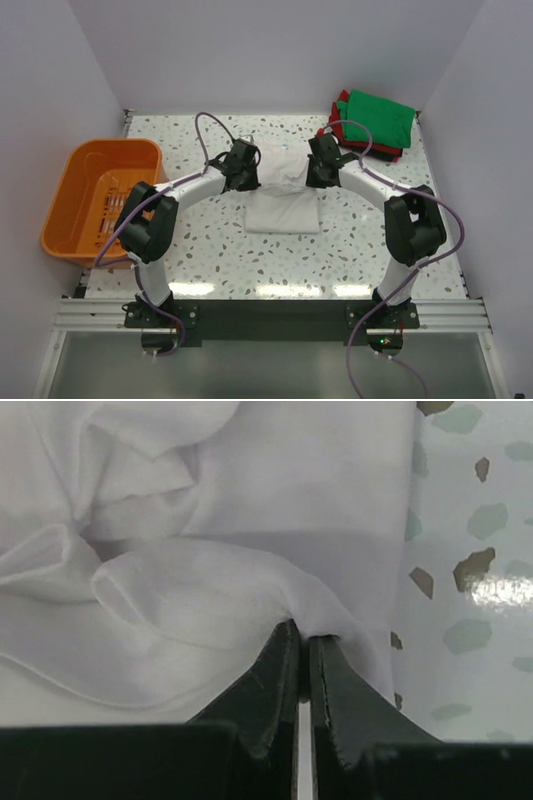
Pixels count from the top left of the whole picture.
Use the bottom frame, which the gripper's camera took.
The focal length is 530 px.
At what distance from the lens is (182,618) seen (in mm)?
171

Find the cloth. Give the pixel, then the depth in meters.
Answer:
(179, 443), 0.185 meters

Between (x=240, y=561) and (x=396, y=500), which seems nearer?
(x=240, y=561)

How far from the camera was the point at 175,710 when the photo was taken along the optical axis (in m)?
0.182

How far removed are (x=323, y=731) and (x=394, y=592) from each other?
135 mm

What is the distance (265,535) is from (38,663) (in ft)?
0.300

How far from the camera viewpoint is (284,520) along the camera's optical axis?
0.666 ft

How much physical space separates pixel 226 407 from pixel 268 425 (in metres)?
0.021

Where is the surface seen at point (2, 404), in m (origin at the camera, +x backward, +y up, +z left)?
(-0.212, 0.077, 0.103)

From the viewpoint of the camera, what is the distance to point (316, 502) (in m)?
0.198

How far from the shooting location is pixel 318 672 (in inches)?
4.18

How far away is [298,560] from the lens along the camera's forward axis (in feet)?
0.674

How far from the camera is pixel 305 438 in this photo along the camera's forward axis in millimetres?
192

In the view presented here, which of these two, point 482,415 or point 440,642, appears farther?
point 440,642

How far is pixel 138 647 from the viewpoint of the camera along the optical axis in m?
0.189

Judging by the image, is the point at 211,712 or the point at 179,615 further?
the point at 179,615

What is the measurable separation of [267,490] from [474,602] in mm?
92

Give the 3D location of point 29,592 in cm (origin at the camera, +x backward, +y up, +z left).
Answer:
(-19.4, 0.3, 8.3)
